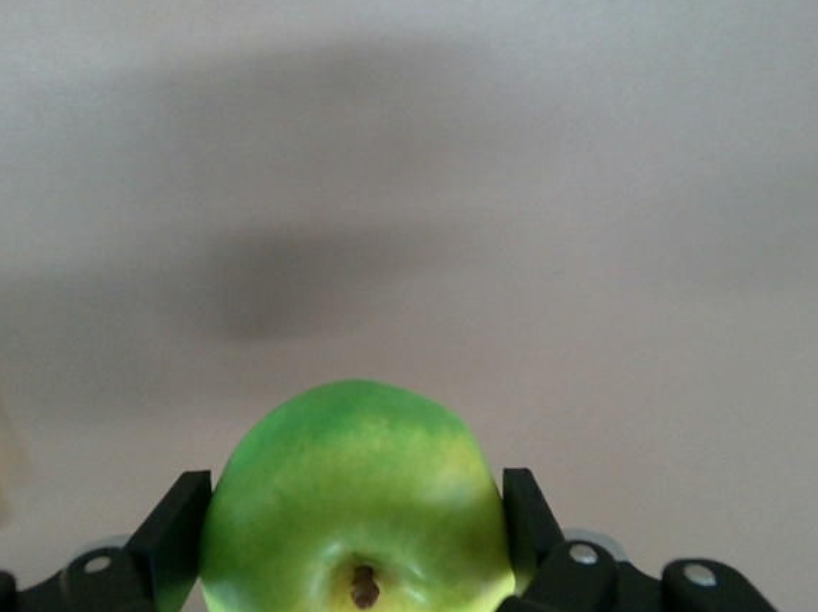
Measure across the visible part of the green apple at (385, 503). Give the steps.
Physical size: about 7.2 cm
Edges: (210, 503), (500, 503)
Apparent size = 500 - 210 = 290 px
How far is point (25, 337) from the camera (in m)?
0.438
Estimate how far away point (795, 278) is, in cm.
38.8
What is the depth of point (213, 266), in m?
0.406
